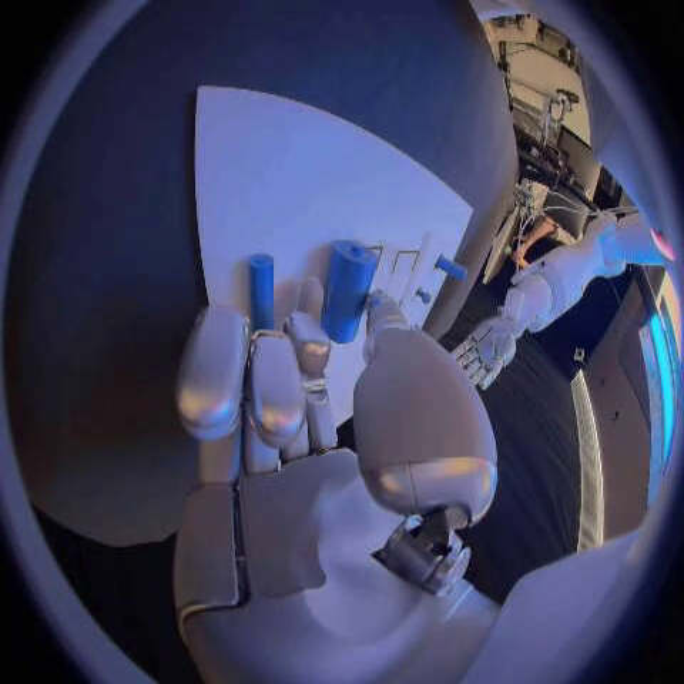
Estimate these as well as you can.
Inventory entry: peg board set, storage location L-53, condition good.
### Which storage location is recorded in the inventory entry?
Location L-53

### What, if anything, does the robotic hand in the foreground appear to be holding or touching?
It appears to have its thumb and a finger around the thicker blue cylinder.

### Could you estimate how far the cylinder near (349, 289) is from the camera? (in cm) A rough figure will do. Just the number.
13

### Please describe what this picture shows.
A robotic hand reaches over a pale board bearing several pieces on a dark surface, while another robotic arm and a cluttered area are visible to the right.

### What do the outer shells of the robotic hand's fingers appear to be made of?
They appear to be made of smooth, silvery-grey metal or plastic.

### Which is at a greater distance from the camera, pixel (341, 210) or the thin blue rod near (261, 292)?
pixel (341, 210)

